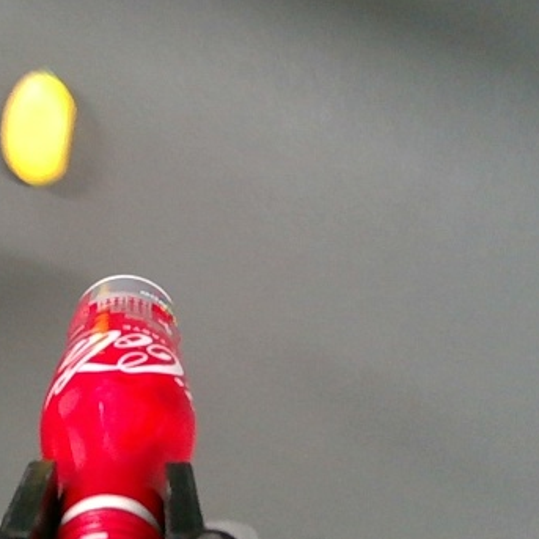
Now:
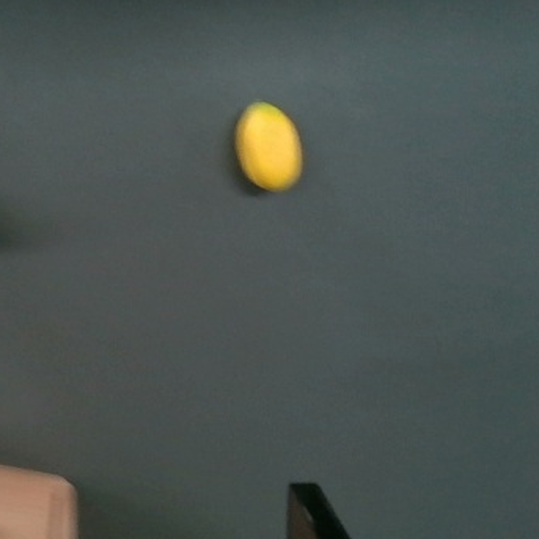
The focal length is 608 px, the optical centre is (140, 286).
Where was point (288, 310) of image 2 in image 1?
[10, 323]
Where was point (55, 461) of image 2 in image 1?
out of view
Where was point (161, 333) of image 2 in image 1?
out of view
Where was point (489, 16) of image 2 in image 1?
[365, 96]
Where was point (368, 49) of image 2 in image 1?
[209, 70]
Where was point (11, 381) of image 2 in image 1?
out of view
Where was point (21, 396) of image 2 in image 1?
out of view
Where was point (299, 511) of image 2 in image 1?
on the gripper
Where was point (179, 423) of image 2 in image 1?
out of view
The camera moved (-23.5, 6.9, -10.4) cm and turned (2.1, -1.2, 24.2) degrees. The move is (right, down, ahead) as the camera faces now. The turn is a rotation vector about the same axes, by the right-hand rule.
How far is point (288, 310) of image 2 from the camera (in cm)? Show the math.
Match in image 1: (10, 323)
Lens distortion: small
Without the rotation = (10, 323) rotated by (-2.1, 1.2, -24.2) degrees = (54, 392)
Parallax in x = 54 − 288 = -234 px
Pixels from centre = 54 − 140 = -86 px
Depth = (focal length × move right − pixels from centre × move ahead) ÷ parallax = (608 × (-23.5) − (-86) × (-10.4)) ÷ (-234) = (-14288 − 894.4) ÷ (-234) = -15182.4 ÷ (-234) = 64.9 cm
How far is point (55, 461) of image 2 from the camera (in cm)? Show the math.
Match in image 1: out of view, so can't triangulate
Depth ≈ 64.5 cm
